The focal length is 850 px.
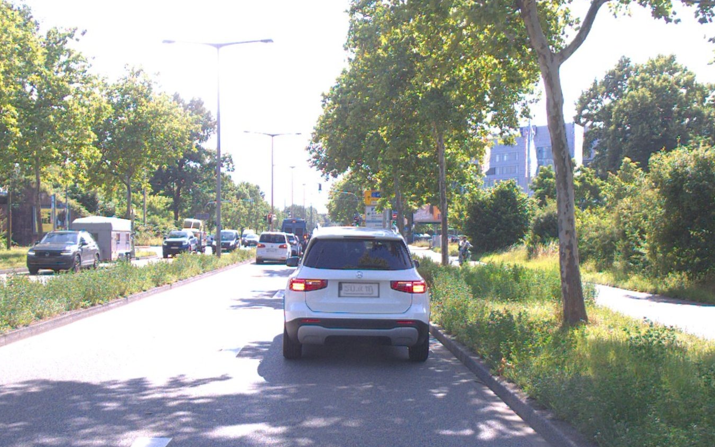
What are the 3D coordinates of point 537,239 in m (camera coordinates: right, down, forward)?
(9.67, 0.80, 46.00)

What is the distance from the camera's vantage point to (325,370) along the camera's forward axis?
9.83m

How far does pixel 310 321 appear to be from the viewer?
9.89 metres

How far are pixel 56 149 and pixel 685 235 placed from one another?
30.3m

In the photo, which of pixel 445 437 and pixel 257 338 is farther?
pixel 257 338

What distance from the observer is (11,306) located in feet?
40.1

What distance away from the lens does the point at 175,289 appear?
23282mm

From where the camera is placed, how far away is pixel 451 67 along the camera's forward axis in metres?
18.0

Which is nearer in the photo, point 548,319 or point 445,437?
point 445,437

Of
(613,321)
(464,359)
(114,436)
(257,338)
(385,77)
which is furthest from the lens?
(385,77)

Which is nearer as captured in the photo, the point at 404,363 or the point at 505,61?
the point at 404,363

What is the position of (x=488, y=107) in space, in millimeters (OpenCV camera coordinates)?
(4573, -3866, 29993)

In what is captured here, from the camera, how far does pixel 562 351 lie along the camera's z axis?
995cm

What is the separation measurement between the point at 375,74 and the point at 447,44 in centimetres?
828

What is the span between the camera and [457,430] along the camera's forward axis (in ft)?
22.3

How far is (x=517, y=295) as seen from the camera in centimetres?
1903

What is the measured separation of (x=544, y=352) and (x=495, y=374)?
1573mm

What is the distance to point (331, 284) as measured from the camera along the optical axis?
32.7 feet

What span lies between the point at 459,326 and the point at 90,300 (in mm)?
7188

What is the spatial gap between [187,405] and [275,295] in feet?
47.9

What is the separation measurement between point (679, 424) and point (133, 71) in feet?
190

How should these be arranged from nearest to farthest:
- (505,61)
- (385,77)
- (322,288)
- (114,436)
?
1. (114,436)
2. (322,288)
3. (505,61)
4. (385,77)

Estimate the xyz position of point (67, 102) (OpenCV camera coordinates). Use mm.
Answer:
(-13336, -5324, 39321)
